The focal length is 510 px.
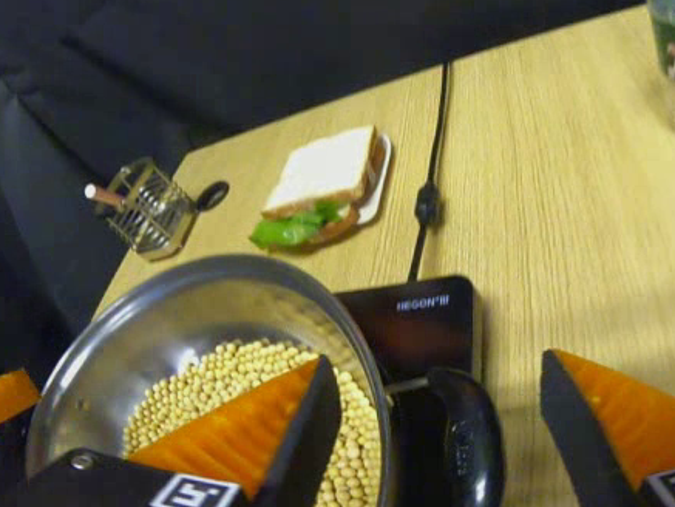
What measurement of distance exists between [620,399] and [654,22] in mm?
303

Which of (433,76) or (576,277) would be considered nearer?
(576,277)

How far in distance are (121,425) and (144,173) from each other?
1.198 feet

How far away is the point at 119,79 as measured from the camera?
30.53 inches

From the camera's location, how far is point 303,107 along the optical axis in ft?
2.417

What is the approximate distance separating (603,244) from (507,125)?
18.4cm

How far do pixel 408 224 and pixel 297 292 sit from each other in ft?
0.661

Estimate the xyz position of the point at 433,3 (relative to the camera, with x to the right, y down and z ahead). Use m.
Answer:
(0.113, -0.354, 0.540)

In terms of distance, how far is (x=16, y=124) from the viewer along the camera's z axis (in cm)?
78.7

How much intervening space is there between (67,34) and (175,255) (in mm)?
506

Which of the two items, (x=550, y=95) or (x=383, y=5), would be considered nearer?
(x=550, y=95)

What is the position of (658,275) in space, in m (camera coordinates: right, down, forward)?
(0.198, 0.026, 0.266)

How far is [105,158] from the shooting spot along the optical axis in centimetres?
89.8

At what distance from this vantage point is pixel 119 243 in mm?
962

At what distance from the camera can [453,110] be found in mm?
489

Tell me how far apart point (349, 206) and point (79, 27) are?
0.635 metres

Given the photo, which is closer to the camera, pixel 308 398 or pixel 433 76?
pixel 308 398

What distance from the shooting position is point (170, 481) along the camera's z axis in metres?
0.087

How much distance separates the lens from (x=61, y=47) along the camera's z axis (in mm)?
717

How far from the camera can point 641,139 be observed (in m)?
0.333

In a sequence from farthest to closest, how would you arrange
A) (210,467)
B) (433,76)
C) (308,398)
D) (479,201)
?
(433,76) > (479,201) > (308,398) > (210,467)

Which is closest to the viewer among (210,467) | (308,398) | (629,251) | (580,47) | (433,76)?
(210,467)

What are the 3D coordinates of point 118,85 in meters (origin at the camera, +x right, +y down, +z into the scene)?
(-0.412, -0.313, 0.789)
